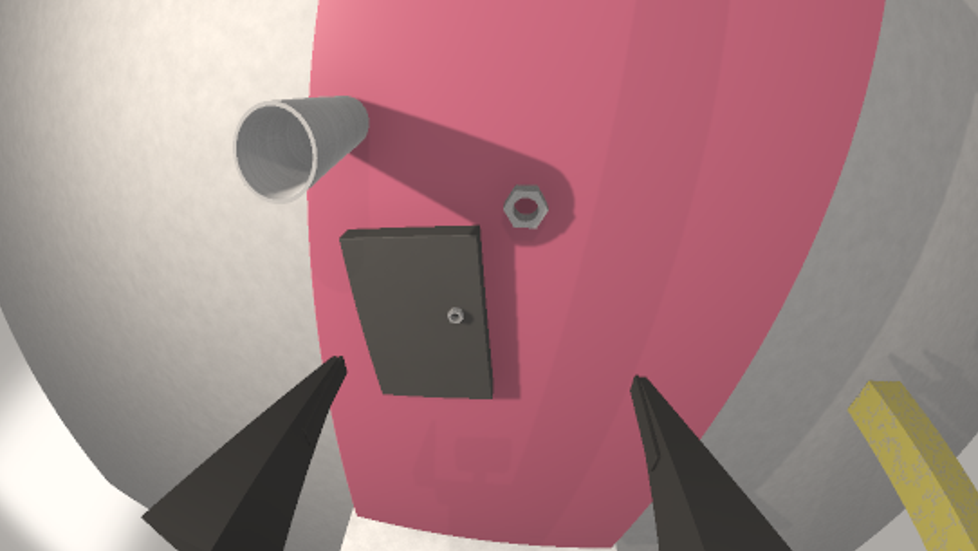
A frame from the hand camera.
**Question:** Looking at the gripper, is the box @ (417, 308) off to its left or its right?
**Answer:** left

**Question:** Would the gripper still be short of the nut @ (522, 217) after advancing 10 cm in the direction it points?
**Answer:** yes

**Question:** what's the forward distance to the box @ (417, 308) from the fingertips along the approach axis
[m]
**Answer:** 0.20 m

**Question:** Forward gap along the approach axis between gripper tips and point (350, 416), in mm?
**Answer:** 227 mm

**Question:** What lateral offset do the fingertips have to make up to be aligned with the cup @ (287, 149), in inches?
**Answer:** left: 7 in

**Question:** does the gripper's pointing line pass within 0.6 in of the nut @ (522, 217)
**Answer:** no

